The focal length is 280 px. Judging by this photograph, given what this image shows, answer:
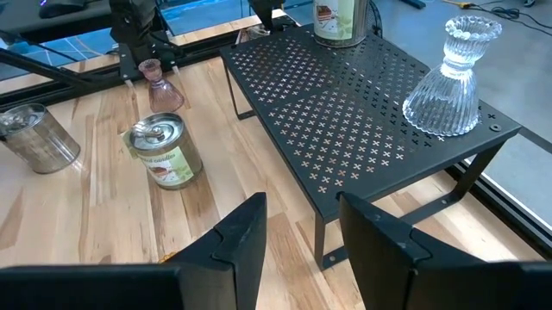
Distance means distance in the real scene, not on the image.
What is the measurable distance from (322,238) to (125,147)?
0.396m

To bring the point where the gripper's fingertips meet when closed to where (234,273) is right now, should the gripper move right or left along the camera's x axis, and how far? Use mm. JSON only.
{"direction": "left", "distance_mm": 20}

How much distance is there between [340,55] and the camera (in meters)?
0.377

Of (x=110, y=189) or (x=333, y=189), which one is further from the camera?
(x=110, y=189)

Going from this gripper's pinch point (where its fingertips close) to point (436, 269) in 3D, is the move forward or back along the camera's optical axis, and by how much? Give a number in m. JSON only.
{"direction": "back", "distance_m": 0.057}

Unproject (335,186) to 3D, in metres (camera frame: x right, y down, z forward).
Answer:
(0.045, 0.027, 0.236)

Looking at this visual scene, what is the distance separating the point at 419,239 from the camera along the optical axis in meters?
0.067

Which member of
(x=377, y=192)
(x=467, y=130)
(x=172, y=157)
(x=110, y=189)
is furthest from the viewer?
(x=110, y=189)

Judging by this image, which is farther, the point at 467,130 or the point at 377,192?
the point at 467,130

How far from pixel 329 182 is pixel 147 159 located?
25.2cm

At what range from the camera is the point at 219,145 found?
47.3cm

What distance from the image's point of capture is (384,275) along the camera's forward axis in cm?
7.1

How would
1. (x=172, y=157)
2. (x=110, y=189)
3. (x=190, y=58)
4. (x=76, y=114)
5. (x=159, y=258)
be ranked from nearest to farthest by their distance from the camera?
1. (x=159, y=258)
2. (x=172, y=157)
3. (x=110, y=189)
4. (x=76, y=114)
5. (x=190, y=58)

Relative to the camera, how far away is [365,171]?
0.797 ft

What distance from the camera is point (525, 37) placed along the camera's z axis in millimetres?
2151

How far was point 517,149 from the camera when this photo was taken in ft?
4.735

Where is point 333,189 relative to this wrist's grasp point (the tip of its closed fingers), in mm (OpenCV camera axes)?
(33, 11, 124)

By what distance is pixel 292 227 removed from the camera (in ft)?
1.178

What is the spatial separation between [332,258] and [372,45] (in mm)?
289

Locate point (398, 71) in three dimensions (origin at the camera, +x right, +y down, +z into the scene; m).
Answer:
(0.143, -0.101, 0.339)

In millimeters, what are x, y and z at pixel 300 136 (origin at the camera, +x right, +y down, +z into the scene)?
(19, -18, 279)

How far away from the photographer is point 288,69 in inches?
14.33

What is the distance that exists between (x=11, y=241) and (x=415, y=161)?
51.8 centimetres

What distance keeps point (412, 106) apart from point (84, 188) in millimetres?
477

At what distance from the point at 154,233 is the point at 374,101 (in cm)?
32.4

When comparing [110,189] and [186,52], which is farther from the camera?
[186,52]

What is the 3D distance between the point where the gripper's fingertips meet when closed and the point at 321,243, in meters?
0.182
